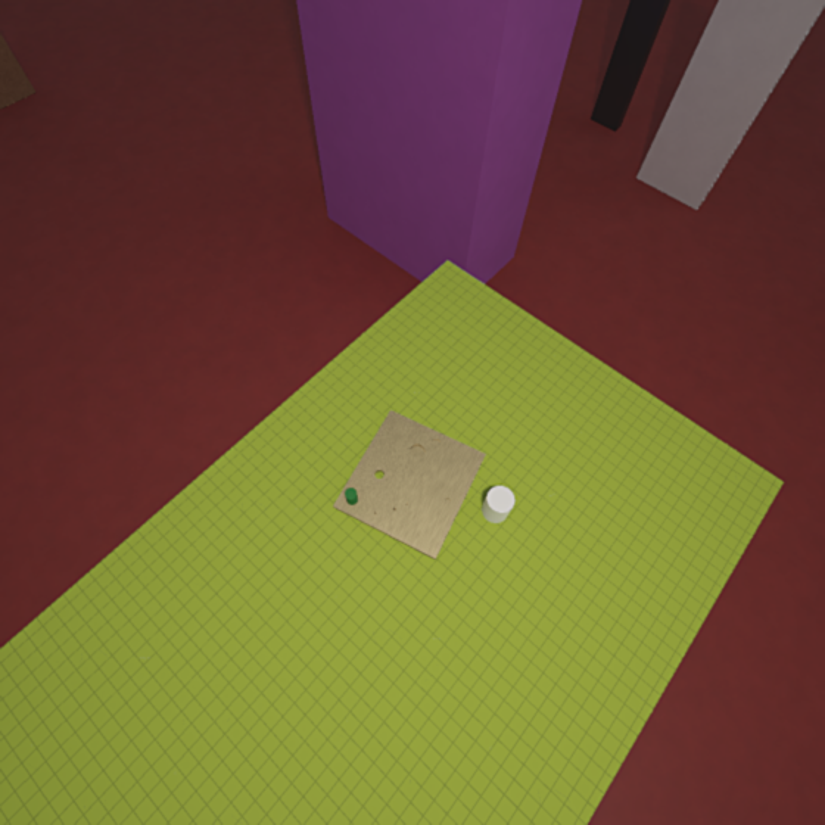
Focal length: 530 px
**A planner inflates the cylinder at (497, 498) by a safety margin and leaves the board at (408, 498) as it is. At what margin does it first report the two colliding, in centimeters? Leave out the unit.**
3

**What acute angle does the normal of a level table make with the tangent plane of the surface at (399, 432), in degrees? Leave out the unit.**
90

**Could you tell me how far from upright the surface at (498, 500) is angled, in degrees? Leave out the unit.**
89

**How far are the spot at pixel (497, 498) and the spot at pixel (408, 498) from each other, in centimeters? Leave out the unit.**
15

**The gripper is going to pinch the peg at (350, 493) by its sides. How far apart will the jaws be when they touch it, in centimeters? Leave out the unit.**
2

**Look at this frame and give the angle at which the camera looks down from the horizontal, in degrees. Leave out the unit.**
62

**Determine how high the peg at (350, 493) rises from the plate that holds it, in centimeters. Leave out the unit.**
3

